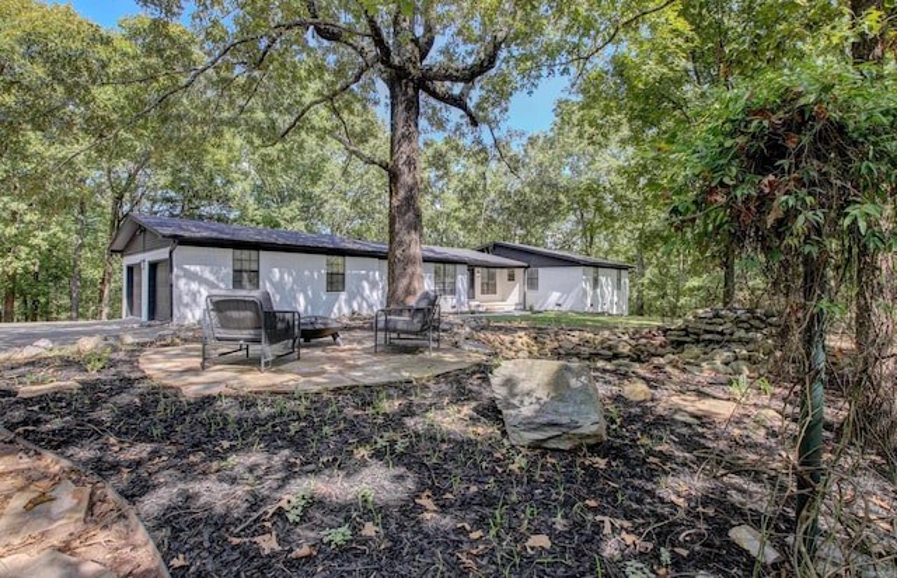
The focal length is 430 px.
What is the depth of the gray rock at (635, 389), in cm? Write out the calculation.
Endpoints: (622, 394), (652, 394)
True size: about 29.3 cm
Size in the image = 652 - 622 = 30 px
Distance = focal length * true size / size in the image = 430 * 29.3 / 30 = 420.0 cm
